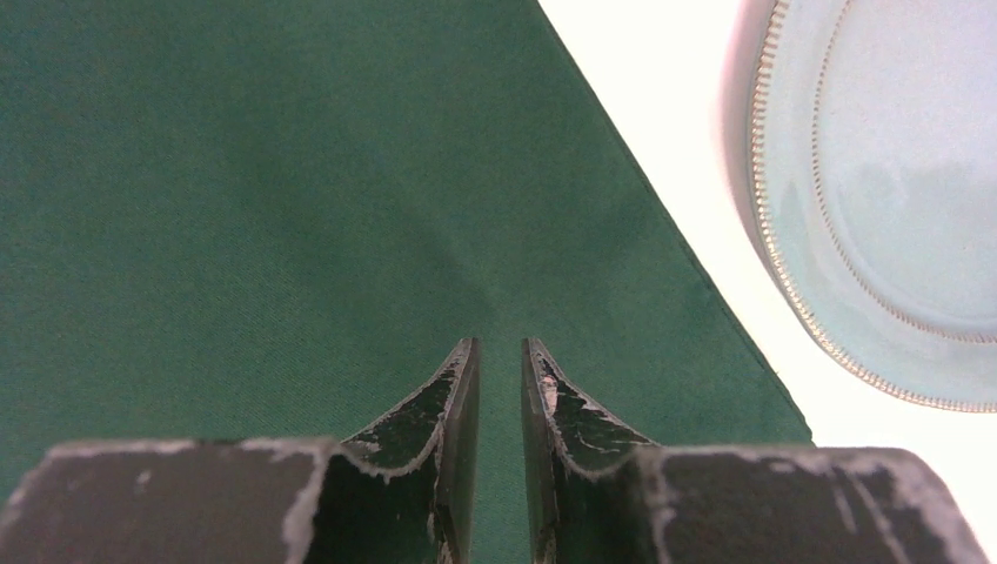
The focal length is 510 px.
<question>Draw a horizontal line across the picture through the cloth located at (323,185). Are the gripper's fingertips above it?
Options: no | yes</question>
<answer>no</answer>
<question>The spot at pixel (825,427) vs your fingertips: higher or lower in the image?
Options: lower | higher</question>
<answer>lower</answer>
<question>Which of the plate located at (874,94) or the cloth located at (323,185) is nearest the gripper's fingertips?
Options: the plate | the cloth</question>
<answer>the cloth</answer>
